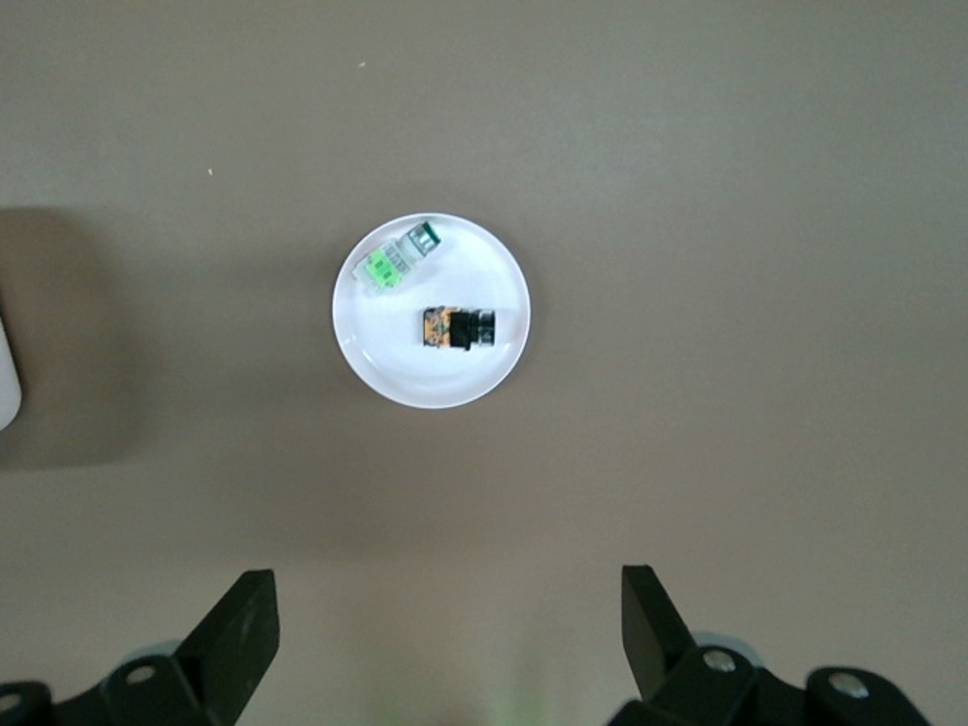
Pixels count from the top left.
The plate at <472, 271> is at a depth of 0.551 metres.
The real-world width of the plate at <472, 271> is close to 0.185 metres.
